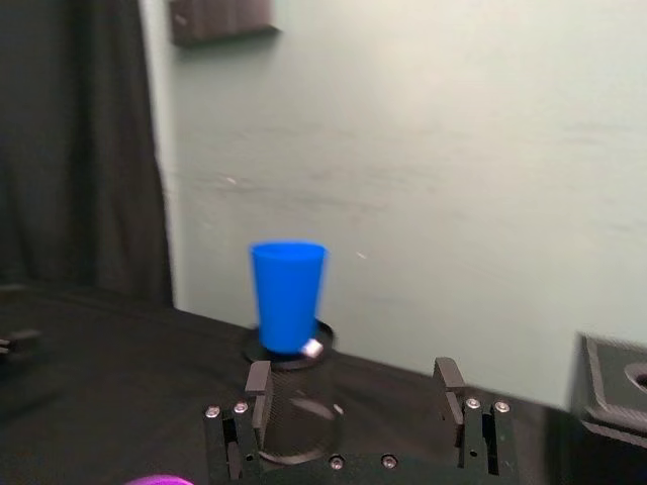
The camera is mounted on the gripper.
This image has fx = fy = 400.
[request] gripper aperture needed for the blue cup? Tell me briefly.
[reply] About 0.049m.
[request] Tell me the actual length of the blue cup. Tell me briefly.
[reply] 0.094m, roughly.
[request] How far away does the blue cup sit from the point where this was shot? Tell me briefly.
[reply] Maybe 0.293m.
